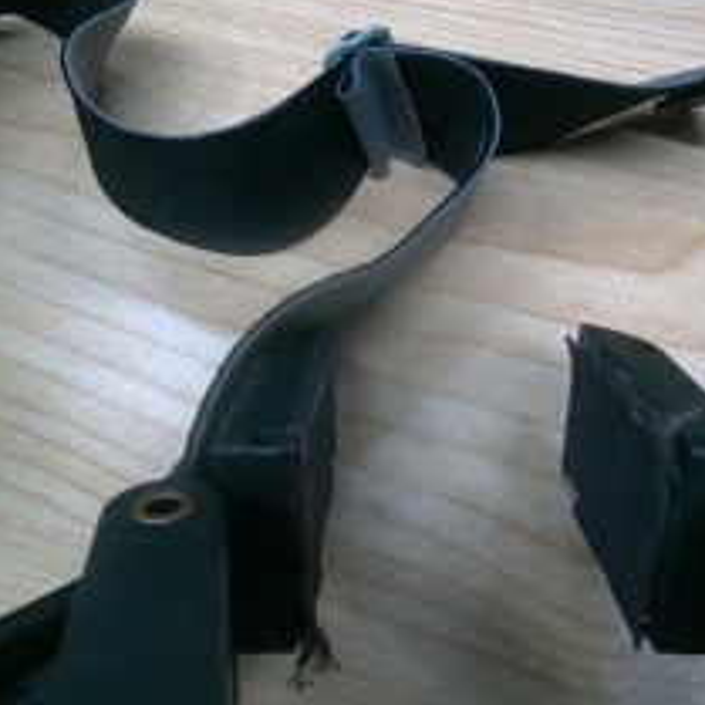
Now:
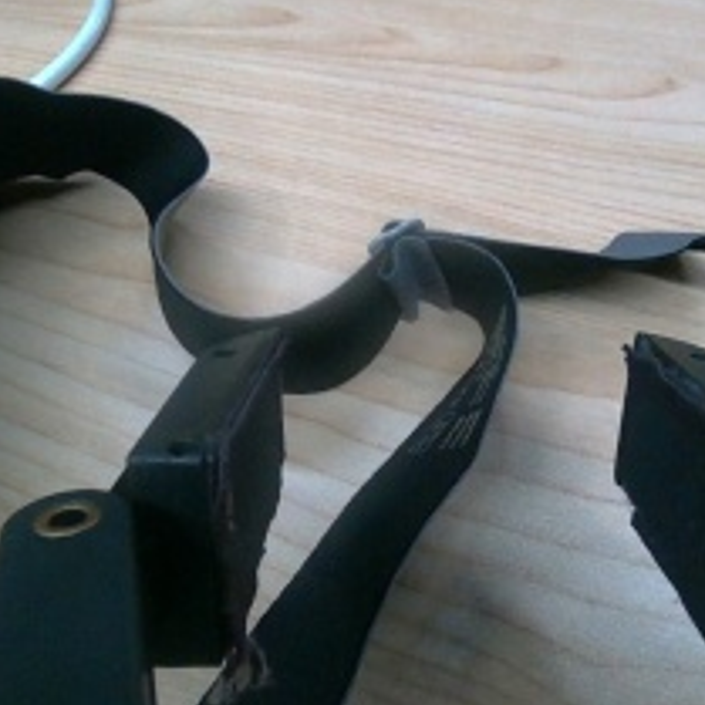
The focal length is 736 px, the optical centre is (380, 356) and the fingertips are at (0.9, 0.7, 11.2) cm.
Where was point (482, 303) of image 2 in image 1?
[460, 143]
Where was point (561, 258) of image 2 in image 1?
[563, 90]
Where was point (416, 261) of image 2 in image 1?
[382, 83]
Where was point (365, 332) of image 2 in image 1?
[320, 176]
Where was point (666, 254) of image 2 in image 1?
[687, 87]
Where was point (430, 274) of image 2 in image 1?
[398, 106]
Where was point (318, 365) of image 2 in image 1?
[263, 215]
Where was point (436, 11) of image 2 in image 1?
out of view
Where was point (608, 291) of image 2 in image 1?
[611, 153]
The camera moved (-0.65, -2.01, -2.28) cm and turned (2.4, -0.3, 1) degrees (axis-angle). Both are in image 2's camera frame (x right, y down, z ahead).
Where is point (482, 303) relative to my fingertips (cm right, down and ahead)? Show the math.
In image 1: (460, 143)
Lens distortion: small
Without the rotation = (460, 143) rotated by (-2.4, 0.3, -1) degrees = (460, 175)
Parallax in y = 175 - 303 = -128 px
Pixels from centre = 175 - 356 = -181 px
Depth = (focal length · move down - pixels from centre · move ahead) / parallax = (736 · (-2.01) - (-181) · (-2.28)) / (-128) = (-1479.36 - 412.68) / (-128) = -1892.04 / (-128) = 14.8 cm
Right of the camera = (x - centre x) · depth / focal length = (482 - 380) · 14.8 / 736 = 2.1 cm
Down from the camera = (y - centre y) · depth / focal length = (303 - 356) · 14.8 / 736 = -1.1 cm
Offset = (right, down, depth) - fingertips = (2.1, -1.1, 14.8) - (0.9, 0.7, 11.2) = (1.2, -1.8, 3.6) cm
Between the fingers? no
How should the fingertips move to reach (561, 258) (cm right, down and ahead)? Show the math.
In image 1: (563, 90)
Lens distortion: small
Without the rotation = (563, 90) rotated by (-2.4, 0.3, -1) degrees = (560, 121)
Parallax in y = 121 - 258 = -137 px
Pixels from centre = 121 - 356 = -235 px
Depth = (focal length · move down - pixels from centre · move ahead) / parallax = (736 · (-2.01) - (-235) · (-2.28)) / (-137) = (-1479.36 - 535.8) / (-137) = -2015.16 / (-137) = 14.7 cm
Right of the camera = (x - centre x) · depth / focal length = (561 - 380) · 14.7 / 736 = 3.6 cm
Down from the camera = (y - centre y) · depth / focal length = (258 - 356) · 14.7 / 736 = -2.0 cm
Offset = (right, down, depth) - fingertips = (3.6, -2.0, 14.7) - (0.9, 0.7, 11.2) = (2.7, -2.7, 3.5) cm
Between the fingers? no
